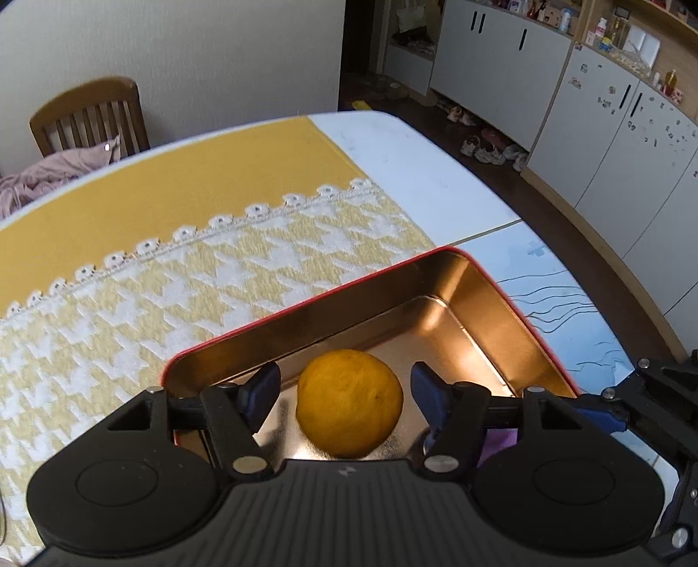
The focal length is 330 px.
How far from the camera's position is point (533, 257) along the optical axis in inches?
11.31

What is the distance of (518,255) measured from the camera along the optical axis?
28.7cm

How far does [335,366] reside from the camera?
143mm

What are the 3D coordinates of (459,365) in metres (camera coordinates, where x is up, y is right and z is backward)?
(-0.051, 0.076, -0.208)

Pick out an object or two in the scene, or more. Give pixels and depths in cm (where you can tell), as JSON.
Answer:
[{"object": "orange", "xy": [349, 403], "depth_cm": 13.2}, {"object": "yellow houndstooth cloth", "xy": [196, 279], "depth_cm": 23.7}, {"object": "wooden chair", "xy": [89, 116]}, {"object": "white table", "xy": [405, 152], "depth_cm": 37.0}, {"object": "red-rimmed gold tin", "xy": [471, 279], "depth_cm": 19.1}]

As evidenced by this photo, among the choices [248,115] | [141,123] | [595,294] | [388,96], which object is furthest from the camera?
[388,96]

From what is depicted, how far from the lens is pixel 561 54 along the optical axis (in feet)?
3.62

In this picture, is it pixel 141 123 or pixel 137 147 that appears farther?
pixel 137 147

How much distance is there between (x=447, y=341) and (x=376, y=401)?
103 mm

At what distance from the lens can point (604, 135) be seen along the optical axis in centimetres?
112.8

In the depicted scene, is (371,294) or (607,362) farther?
(607,362)

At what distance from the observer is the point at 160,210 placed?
10.94 inches

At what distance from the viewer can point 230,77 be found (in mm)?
851

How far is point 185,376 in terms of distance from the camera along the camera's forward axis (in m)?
0.14

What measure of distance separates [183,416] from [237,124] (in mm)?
1153

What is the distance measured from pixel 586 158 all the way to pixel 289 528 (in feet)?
6.40

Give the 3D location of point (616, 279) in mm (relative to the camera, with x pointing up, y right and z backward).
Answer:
(61, 1476, -1337)

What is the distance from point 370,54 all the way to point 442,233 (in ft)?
9.83
